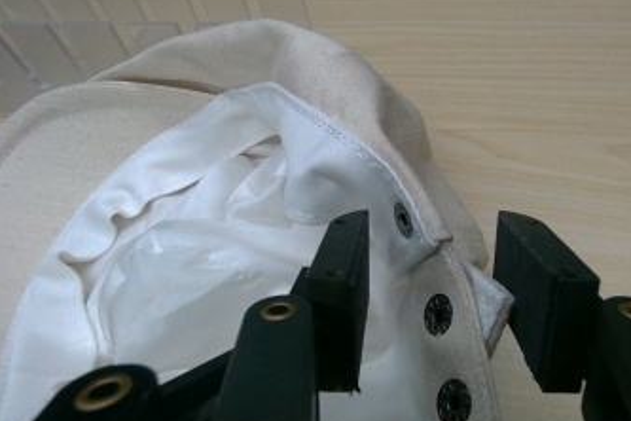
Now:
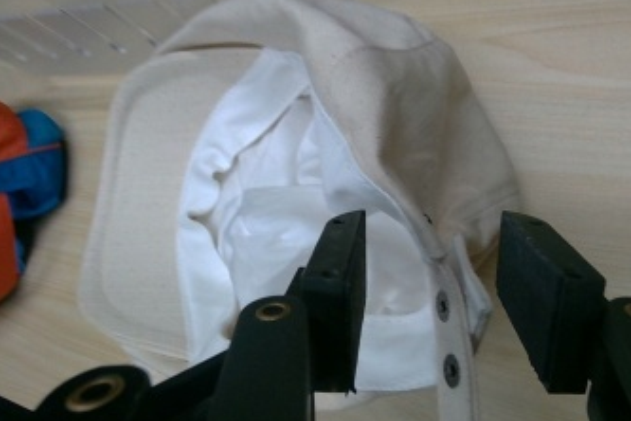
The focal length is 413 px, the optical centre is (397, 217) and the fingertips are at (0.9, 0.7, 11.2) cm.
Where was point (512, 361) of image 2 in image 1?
out of view
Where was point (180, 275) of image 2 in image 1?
[10, 339]
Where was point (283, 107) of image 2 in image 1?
[221, 160]
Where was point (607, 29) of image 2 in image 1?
[548, 134]
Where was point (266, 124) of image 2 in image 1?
[196, 175]
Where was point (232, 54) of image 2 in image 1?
[182, 93]
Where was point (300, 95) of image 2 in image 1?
[243, 152]
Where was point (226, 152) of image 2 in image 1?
[138, 196]
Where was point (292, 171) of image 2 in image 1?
[220, 212]
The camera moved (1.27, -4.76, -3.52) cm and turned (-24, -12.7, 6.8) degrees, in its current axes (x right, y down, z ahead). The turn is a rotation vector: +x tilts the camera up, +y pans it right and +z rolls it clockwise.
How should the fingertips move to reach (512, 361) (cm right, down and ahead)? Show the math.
Same point in image 1: out of view, so can't triangulate
Depth by eye ≈ 18.0 cm
Right of the camera = (x - centre x) × depth / focal length = (512 - 397) × 18.0 / 413 = 5.0 cm
Down from the camera = (y - centre y) × depth / focal length = (361 - 217) × 18.0 / 413 = 6.3 cm
From the fingertips = (right, down, depth) - fingertips = (5.0, 6.3, 18.0) - (0.9, 0.7, 11.2) = (4.1, 5.6, 6.8) cm
If I closed now, would that point be between the fingertips? no
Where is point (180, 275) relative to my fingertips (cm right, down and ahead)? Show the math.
Same point in image 1: (10, 339)
Lens distortion: small
Without the rotation = (10, 339) rotated by (24, 12.7, -6.8) degrees = (171, 189)
Disparity in y = 189 - 275 = -86 px
Pixels from centre = 189 - 217 = -28 px
Depth = (focal length × move down - pixels from centre × move ahead) / disparity = (413 × (-4.76) - (-28) × (-3.52)) / (-86) = (-1965.88 - 98.56) / (-86) = -2064.44 / (-86) = 24.0 cm
Right of the camera = (x - centre x) × depth / focal length = (180 - 397) × 24.0 / 413 = -12.6 cm
Down from the camera = (y - centre y) × depth / focal length = (275 - 217) × 24.0 / 413 = 3.4 cm
From the fingertips = (right, down, depth) - fingertips = (-12.6, 3.4, 24.0) - (0.9, 0.7, 11.2) = (-13.5, 2.7, 12.8) cm
If I closed now, would that point be between the fingertips? no
